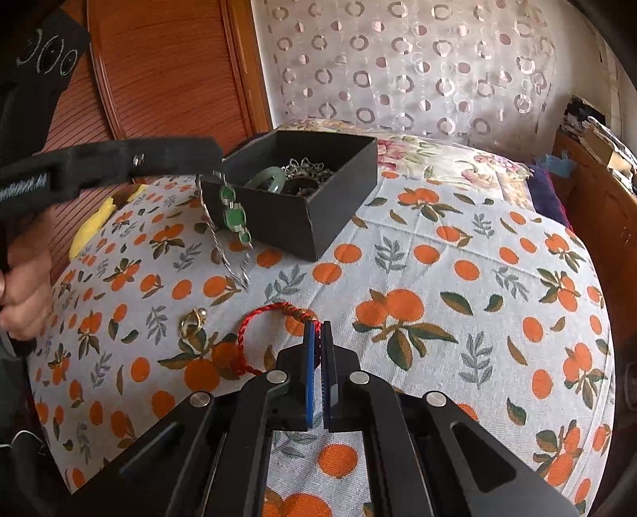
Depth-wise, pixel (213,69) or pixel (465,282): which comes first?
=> That would be pixel (465,282).
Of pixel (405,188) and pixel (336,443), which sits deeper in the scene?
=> Pixel (405,188) sits farther back.
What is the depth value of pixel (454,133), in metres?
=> I'd say 1.470 m.
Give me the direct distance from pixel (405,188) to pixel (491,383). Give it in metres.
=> About 0.205 m, straight-line.
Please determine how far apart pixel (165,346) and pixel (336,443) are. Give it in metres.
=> The distance is about 0.133 m.
